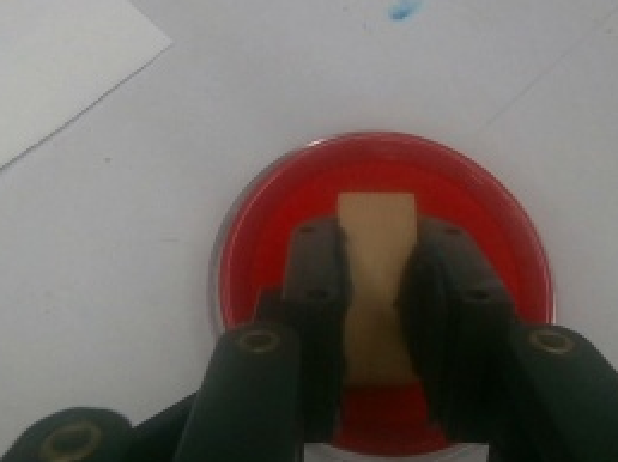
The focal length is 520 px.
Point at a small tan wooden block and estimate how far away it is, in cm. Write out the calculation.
Pixel: (377, 216)
Edge pixels: (377, 195), (377, 384)
Size in pixels = 384 − 195 = 189 px
Real size ≈ 3.6 cm
Depth = focal length × real size / size in pixels = 520 × 3.6 / 189 = 9.9 cm
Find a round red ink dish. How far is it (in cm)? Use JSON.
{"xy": [360, 161], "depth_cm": 12.9}
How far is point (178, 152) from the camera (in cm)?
14.1
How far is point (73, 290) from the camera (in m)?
0.12
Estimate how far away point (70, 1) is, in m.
0.16
